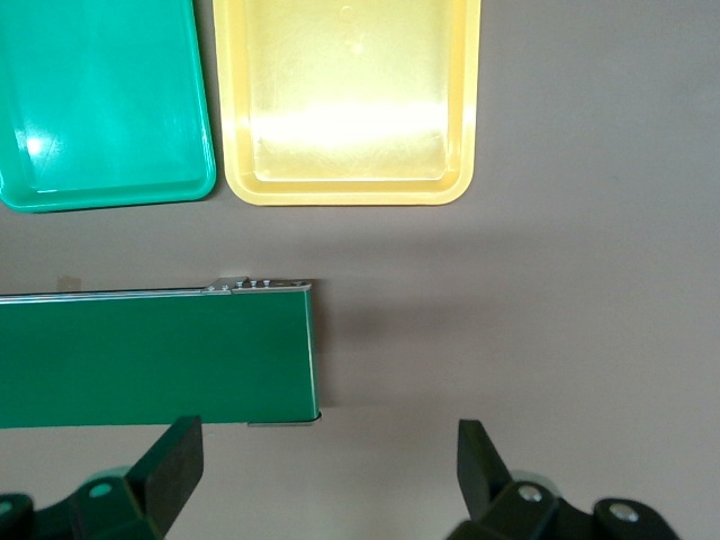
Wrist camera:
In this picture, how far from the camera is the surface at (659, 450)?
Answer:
55.1 cm
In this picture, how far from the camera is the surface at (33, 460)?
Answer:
58.6 cm
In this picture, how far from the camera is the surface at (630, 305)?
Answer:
51.0 cm
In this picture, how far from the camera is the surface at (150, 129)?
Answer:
48.6 cm
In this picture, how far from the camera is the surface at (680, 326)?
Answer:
51.4 cm
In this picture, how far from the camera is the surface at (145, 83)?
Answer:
47.5 cm
